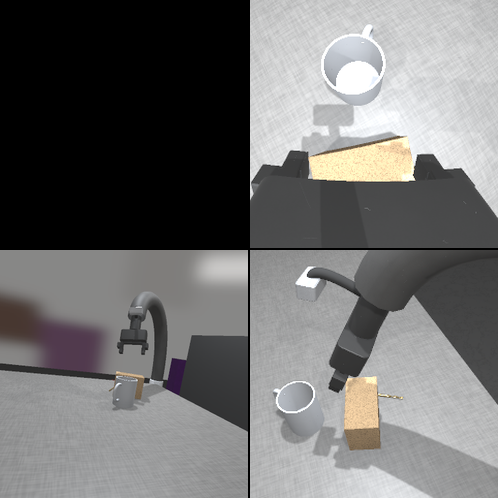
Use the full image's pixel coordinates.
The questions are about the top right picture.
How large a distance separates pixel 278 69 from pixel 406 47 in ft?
0.774

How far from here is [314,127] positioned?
33.8 cm

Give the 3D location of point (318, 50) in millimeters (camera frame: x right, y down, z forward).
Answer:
(-97, -131, 345)

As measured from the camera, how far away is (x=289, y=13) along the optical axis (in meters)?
0.348

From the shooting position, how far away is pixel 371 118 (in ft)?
1.116

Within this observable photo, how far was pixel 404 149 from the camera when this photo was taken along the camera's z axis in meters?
0.245

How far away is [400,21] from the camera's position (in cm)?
35.0

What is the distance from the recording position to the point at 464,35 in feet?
1.149

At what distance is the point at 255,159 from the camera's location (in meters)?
0.334

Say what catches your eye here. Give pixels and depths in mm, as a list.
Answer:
- mug (355, 67): 340 mm
- box (366, 162): 243 mm

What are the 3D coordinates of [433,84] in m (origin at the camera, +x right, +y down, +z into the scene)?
(0.104, -0.066, 0.345)

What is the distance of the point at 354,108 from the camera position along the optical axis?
0.341 m
